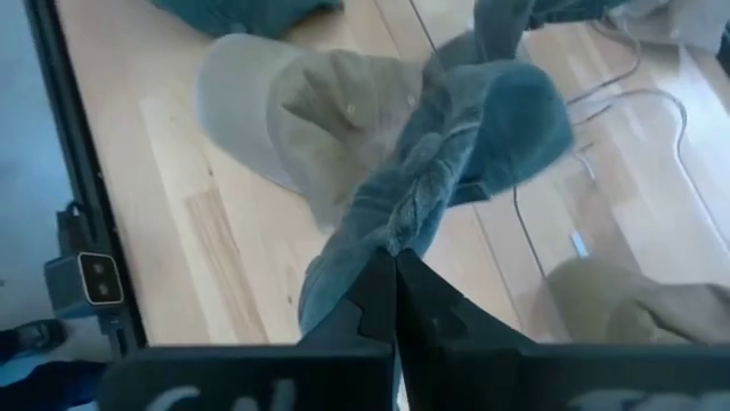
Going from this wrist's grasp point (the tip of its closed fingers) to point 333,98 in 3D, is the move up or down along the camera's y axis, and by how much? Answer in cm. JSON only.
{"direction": "up", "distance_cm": 11.7}

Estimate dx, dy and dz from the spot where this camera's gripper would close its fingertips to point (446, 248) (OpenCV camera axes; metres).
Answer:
(0.069, 0.024, 0.258)

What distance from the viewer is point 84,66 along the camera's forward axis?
0.38 m

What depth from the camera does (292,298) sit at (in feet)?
1.12

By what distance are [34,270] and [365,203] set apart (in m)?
1.42

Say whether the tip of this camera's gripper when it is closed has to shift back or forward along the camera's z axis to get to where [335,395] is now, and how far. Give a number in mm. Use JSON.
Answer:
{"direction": "back", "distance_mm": 73}

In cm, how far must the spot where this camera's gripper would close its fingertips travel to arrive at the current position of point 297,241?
25.7

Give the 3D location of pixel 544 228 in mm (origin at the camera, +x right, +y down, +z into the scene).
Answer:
(184, 24, 381)

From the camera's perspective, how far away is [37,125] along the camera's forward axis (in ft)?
3.86

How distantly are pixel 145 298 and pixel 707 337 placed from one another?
431 mm

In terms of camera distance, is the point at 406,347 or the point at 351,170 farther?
the point at 351,170

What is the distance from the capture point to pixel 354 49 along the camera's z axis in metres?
0.41

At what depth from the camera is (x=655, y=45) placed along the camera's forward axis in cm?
44.6

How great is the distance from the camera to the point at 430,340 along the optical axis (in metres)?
0.06

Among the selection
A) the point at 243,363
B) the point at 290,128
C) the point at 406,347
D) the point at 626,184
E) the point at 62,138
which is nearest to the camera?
the point at 243,363

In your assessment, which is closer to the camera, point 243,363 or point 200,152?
point 243,363

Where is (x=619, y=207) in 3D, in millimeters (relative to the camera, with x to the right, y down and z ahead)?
(273, 2, 395)

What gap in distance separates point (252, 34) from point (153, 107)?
0.13 meters

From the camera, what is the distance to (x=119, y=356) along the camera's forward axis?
12.36 inches

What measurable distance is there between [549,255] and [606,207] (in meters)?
0.09

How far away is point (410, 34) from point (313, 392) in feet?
1.44

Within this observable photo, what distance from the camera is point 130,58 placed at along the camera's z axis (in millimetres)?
382

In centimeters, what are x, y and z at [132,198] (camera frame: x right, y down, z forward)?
(-22.3, -0.7, 35.1)

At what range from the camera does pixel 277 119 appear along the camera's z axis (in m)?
0.32

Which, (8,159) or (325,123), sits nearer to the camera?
(325,123)

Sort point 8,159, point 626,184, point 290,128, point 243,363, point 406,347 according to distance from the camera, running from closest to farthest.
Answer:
point 243,363 → point 406,347 → point 290,128 → point 626,184 → point 8,159

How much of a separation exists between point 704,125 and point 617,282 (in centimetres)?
26.5
